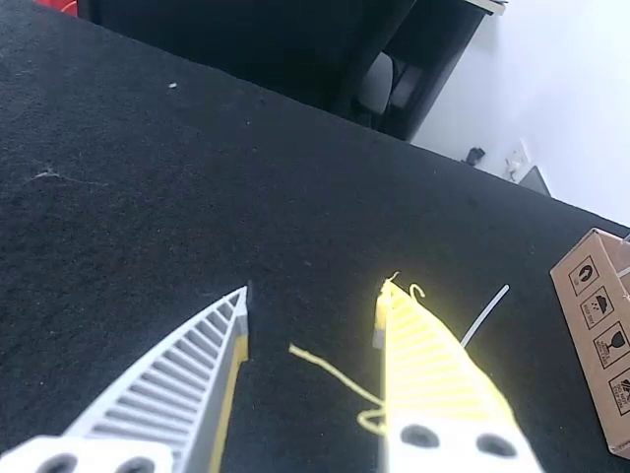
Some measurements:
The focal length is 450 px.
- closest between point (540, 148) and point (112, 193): point (112, 193)
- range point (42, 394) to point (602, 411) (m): 0.32
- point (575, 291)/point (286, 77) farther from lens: point (286, 77)
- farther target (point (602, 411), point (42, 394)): point (602, 411)
